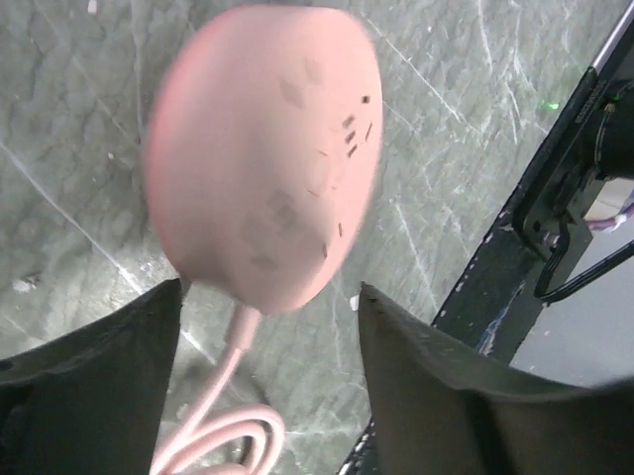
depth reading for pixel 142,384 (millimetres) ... 107
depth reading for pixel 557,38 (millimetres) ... 270
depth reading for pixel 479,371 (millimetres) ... 77
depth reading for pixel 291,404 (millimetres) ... 239
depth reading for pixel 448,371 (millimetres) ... 77
